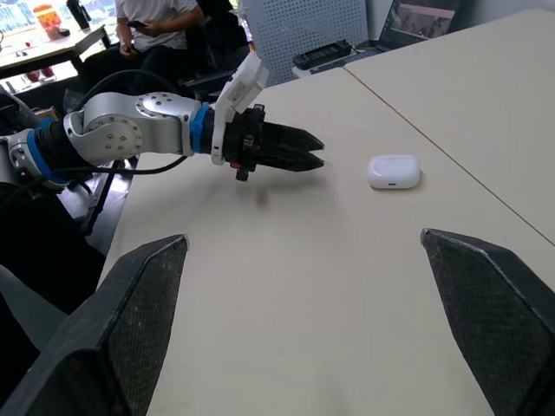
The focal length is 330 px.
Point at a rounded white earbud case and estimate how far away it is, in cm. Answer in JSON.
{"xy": [390, 171], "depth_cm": 35.1}
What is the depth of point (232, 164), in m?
0.359
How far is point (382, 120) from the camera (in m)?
0.467
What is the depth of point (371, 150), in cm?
41.4
